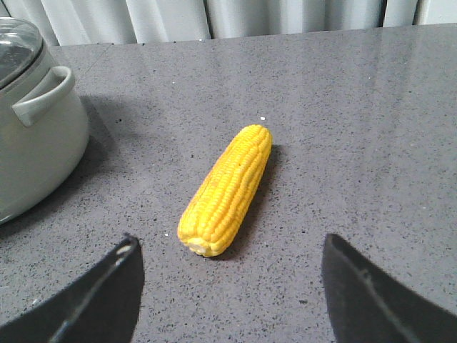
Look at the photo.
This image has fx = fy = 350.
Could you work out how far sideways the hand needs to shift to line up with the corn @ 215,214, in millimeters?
left: 12 millimeters
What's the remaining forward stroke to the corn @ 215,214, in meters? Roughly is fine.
about 0.16 meters
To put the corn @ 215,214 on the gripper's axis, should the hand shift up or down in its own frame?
down
